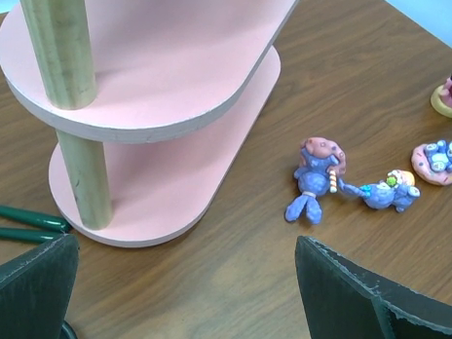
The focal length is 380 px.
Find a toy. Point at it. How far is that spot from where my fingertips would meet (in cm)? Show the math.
Where the fingertips would meet: pixel (185, 243), depth ~ 14.8 cm
Toy: pixel (322, 158), depth ~ 41.8 cm
Ahead = object depth - fingertip depth = 41.8 - 14.8 = 27.0 cm
Right of the fingertips ~ 13.6 cm
Down from the fingertips ~ -4.9 cm
Total distance = sqrt(ahead**2 + right**2 + down**2) = sqrt(27.0**2 + 13.6**2 + (-4.9)**2) = 30.6 cm
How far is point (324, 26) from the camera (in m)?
0.65
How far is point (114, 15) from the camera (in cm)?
28.3
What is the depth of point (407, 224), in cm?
44.6
